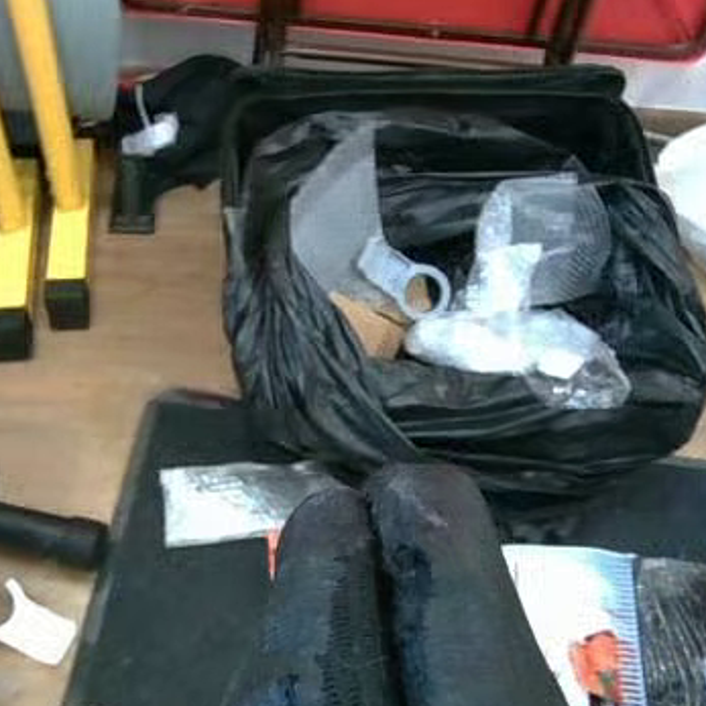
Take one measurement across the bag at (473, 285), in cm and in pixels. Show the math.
Actual span ≈ 46.0 cm
Edge pixels: (226, 289), (692, 282)
Span in the image = √((692 - 226)² + (289 - 282)²) = 466 px
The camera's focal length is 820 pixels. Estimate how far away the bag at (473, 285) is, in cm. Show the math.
Distance from the camera = focal length × actual span / span in the image = 820 × 46.0 / 466 = 80.9 cm
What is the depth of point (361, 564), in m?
0.08
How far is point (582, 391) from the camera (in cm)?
73.2
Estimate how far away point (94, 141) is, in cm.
116.1
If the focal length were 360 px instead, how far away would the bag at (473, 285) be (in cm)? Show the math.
Distance from the camera = focal length × actual span / span in the image = 360 × 46.0 / 466 = 35.5 cm
